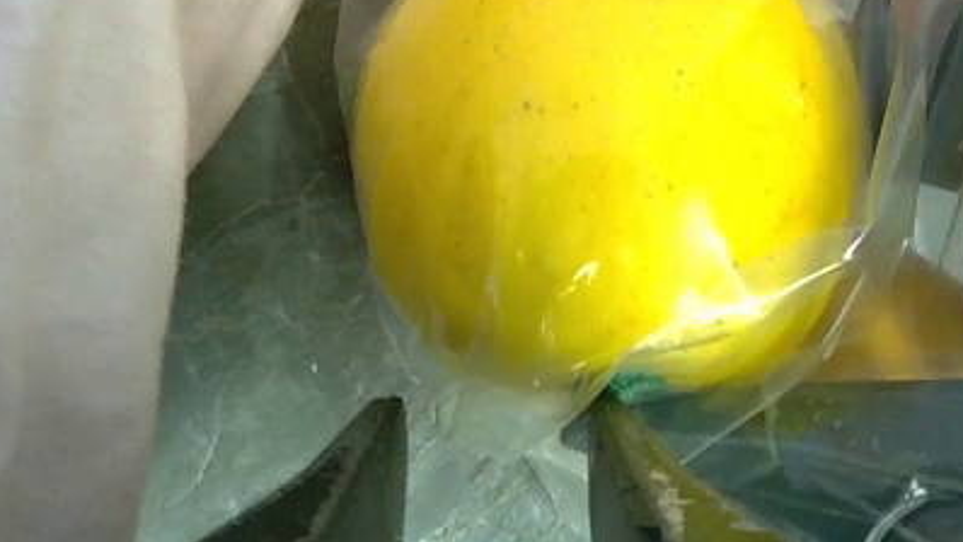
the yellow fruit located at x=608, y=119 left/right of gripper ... right
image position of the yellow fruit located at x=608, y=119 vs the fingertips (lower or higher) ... higher
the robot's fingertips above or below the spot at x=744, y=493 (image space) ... above
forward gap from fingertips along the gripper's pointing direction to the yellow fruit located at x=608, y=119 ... 0.014 meters
